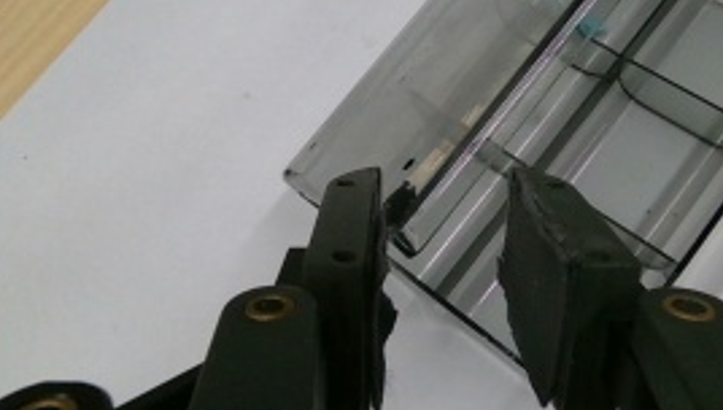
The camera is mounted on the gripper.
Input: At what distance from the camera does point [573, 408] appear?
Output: 0.083 m.
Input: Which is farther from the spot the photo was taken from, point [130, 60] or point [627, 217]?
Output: Point [130, 60].
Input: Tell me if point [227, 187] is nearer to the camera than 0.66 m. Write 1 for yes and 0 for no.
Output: 1
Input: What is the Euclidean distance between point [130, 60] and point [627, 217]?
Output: 0.255 m.
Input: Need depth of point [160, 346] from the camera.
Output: 0.260 m.
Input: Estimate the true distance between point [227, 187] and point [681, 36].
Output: 0.213 m.
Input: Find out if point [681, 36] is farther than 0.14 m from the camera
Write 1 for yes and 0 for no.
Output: 1
